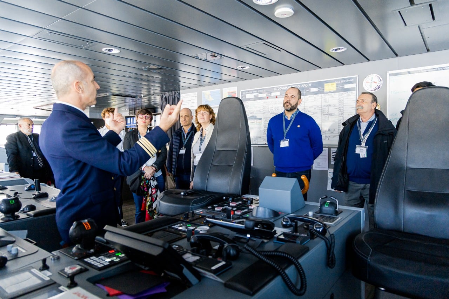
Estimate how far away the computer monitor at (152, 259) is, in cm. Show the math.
Endpoints: (104, 234), (200, 276)
Actual size ≈ 27.2 cm
Size in the image = sqrt((200 - 104)^2 + (276 - 234)^2) = 105 px
Focal length ≈ 290 px
Depth = focal length * actual size / size in the image = 290 * 27.2 / 105 = 75.1 cm
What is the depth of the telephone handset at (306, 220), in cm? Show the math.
Endpoints: (285, 216), (326, 230)
Actual size ≈ 18.4 cm
Size in the image = sqrt((326 - 285)^2 + (230 - 216)^2) = 43 px
Depth = focal length * actual size / size in the image = 290 * 18.4 / 43 = 124.1 cm
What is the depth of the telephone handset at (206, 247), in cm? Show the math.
Endpoints: (188, 237), (240, 251)
Actual size ≈ 17.7 cm
Size in the image = sqrt((240 - 188)^2 + (251 - 237)^2) = 54 px
Depth = focal length * actual size / size in the image = 290 * 17.7 / 54 = 95.1 cm
